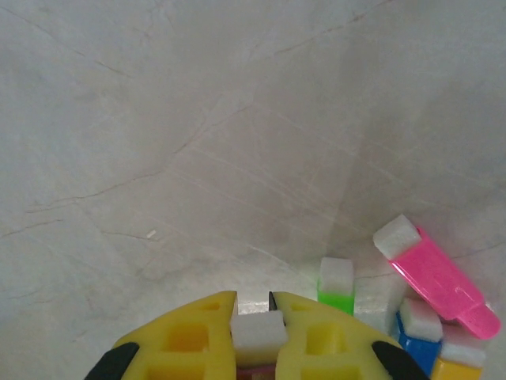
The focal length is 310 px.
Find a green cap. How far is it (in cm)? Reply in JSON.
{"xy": [336, 291], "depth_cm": 9.5}
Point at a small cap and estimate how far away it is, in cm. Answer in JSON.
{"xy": [257, 332], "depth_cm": 6.8}
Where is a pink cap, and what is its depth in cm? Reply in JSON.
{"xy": [436, 279], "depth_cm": 8.6}
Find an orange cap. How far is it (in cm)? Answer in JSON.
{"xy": [455, 365], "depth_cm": 9.2}
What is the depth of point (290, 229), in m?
0.10
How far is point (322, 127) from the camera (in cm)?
9.3
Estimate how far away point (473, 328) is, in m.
0.09
